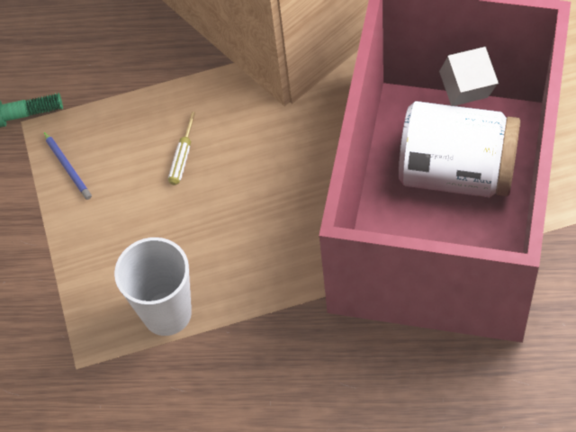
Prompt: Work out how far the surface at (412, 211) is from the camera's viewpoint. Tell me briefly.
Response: Roughly 140 centimetres.

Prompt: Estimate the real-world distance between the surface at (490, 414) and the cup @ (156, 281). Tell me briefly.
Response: Approximately 36 centimetres.

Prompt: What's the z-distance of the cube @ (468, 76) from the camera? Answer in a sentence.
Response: I'd say 134 centimetres.

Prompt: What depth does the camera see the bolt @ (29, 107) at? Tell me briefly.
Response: Somewhere near 148 centimetres.

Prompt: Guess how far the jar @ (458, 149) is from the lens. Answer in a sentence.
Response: It's 133 centimetres away.

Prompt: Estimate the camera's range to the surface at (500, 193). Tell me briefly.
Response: 136 centimetres, roughly.

